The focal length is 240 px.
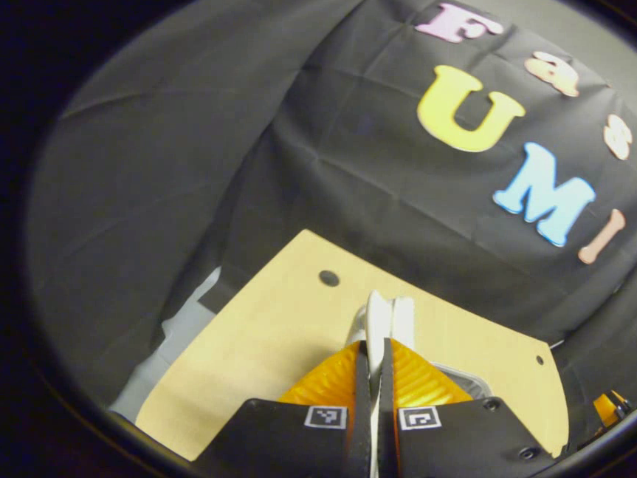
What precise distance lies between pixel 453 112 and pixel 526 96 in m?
0.341

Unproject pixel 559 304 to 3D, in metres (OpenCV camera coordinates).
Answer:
(1.147, 0.381, 0.657)

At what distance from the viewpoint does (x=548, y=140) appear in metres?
0.483

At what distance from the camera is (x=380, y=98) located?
69.8 centimetres

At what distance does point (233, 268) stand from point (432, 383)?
4.403ft

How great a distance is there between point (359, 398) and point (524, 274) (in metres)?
1.056

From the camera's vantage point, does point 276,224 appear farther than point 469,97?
Yes

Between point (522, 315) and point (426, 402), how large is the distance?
1.207 m

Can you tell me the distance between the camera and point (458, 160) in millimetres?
677

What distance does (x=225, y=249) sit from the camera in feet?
4.116

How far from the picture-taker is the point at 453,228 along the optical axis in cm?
77.4

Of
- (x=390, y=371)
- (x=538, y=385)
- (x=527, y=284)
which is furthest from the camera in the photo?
(x=527, y=284)

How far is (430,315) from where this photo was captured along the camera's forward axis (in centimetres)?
60.1

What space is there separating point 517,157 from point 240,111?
3.417 feet

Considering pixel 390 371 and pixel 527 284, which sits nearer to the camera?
pixel 390 371

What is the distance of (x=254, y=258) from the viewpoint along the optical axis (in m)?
1.204

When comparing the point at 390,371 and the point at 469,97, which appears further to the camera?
the point at 469,97

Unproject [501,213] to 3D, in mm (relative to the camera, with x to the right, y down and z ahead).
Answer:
(665, -114, 674)

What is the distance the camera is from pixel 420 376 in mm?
89

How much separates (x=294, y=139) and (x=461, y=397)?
994 millimetres

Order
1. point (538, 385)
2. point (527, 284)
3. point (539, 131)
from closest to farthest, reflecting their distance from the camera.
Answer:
1. point (538, 385)
2. point (539, 131)
3. point (527, 284)

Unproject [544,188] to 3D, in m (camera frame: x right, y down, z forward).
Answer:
(0.826, -0.229, 0.562)

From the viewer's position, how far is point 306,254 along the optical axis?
68.9 cm
